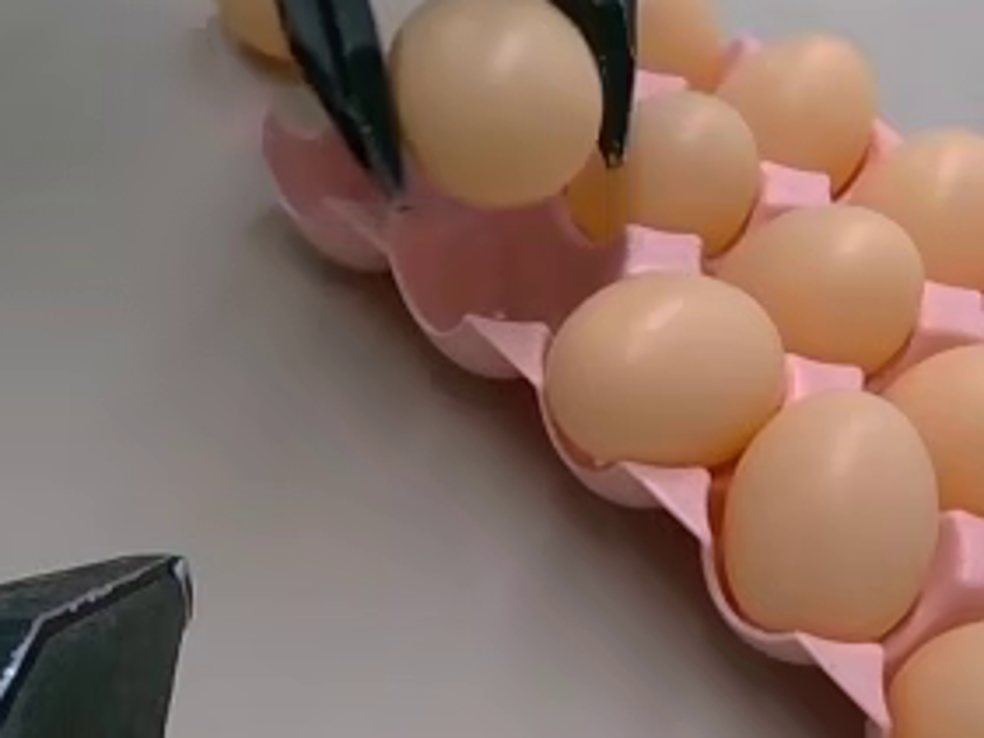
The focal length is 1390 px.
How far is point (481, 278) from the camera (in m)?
0.30
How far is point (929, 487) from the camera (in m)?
0.25
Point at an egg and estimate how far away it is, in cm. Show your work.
Location: (835, 498)
Endpoints: (829, 393), (829, 638)
Size in pixels = 638 - 393 = 245 px
True size: about 4.6 cm
Depth = focal length * true size / size in pixels = 1390 * 4.6 / 245 = 26.1 cm
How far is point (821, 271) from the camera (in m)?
0.28
